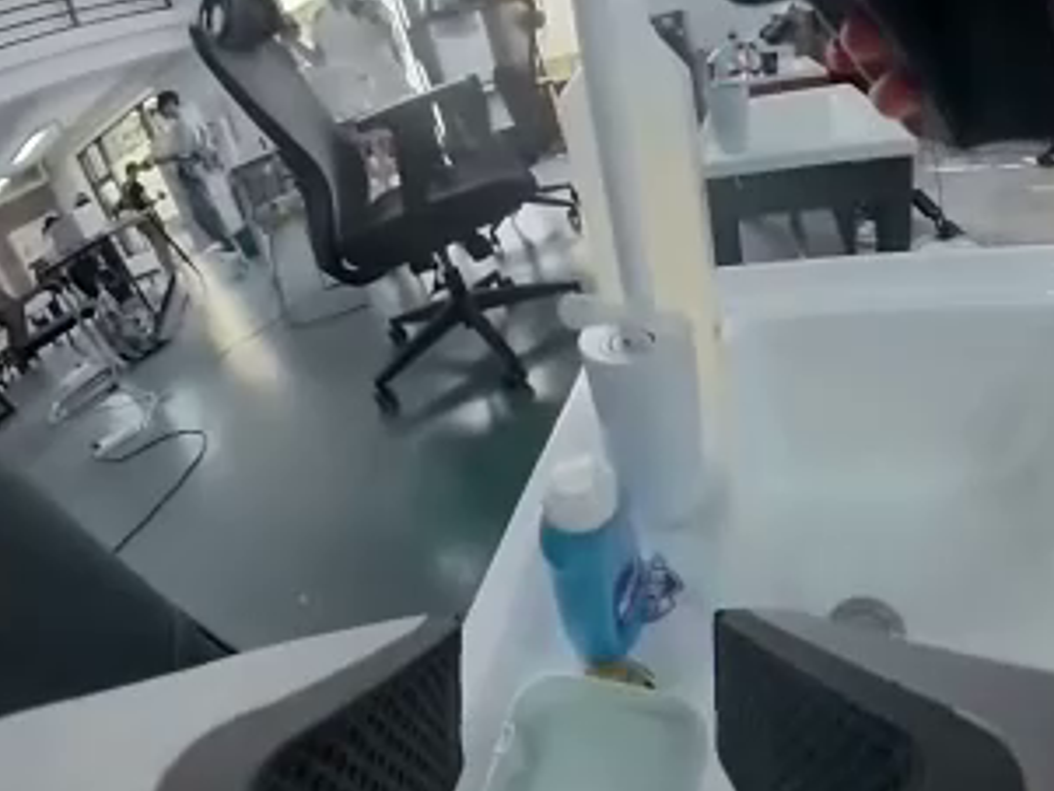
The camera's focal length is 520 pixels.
* **required jaw opening for the blue bottle (millimetres):** 34
* **estimated depth of the blue bottle (millimetres):** 182
